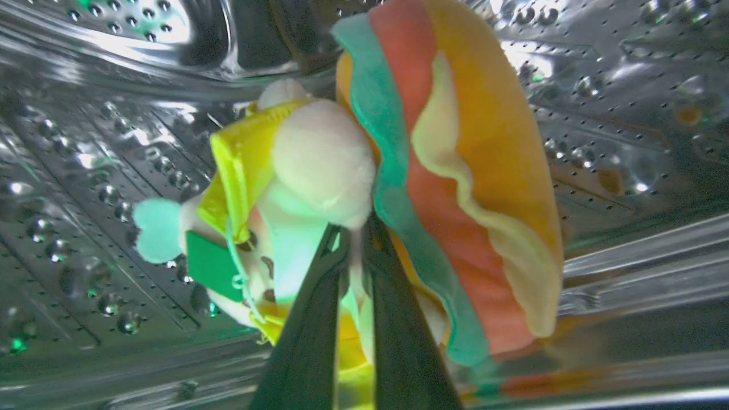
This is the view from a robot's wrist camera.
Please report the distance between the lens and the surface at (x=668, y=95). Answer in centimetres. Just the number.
22.1

